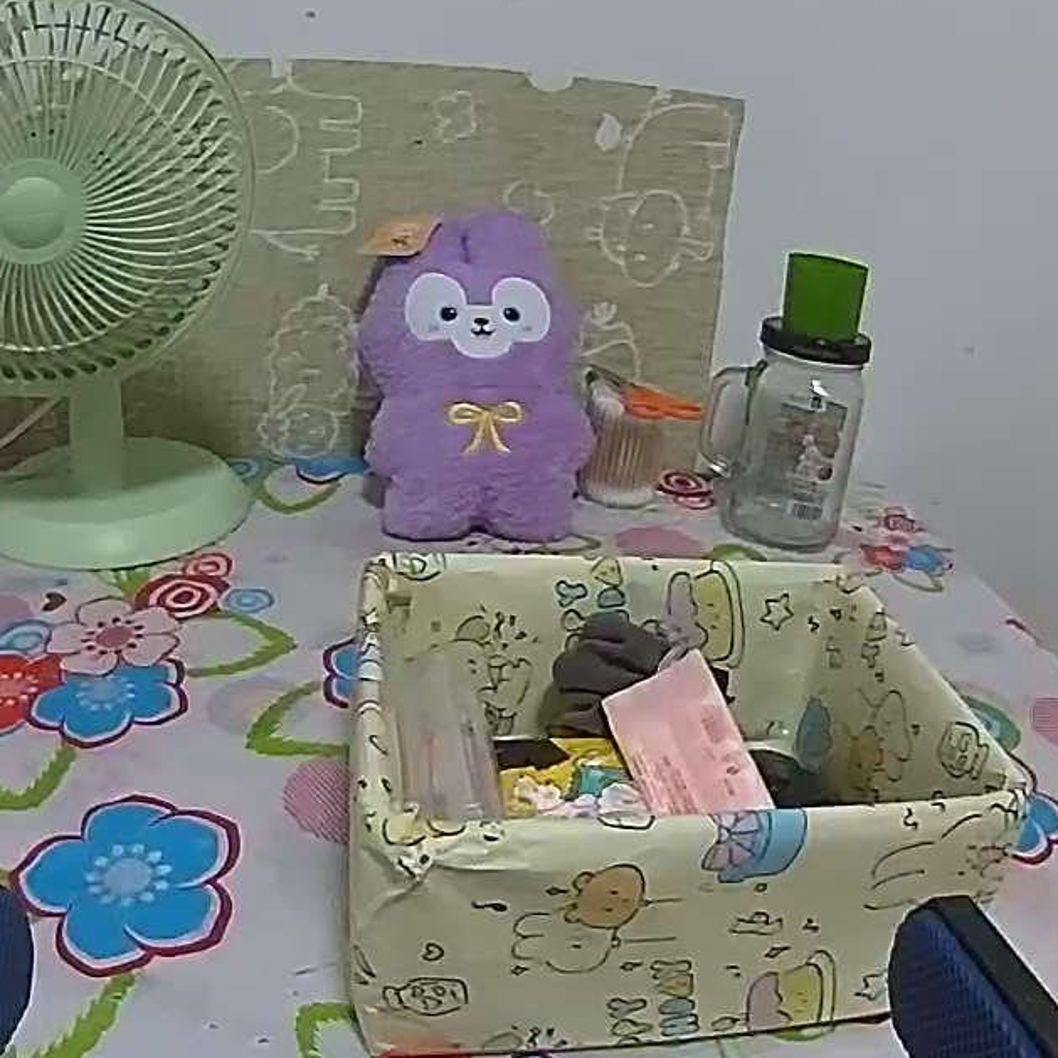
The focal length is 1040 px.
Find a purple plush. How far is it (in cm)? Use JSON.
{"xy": [473, 386], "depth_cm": 61.1}
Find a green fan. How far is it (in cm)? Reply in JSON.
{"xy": [46, 243], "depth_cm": 44.3}
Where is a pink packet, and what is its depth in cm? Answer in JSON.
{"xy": [687, 745], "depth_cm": 33.6}
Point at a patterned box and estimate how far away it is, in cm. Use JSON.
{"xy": [665, 929], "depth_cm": 26.7}
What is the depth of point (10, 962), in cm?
10.3
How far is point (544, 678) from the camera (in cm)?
39.8
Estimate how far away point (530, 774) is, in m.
0.344
